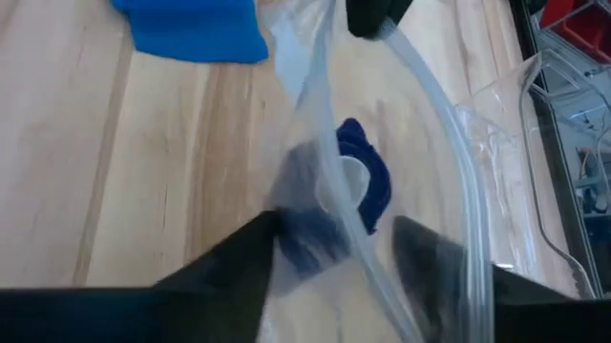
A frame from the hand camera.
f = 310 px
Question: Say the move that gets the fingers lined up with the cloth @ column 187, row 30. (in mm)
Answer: left: 101; up: 75

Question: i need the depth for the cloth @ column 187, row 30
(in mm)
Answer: 231

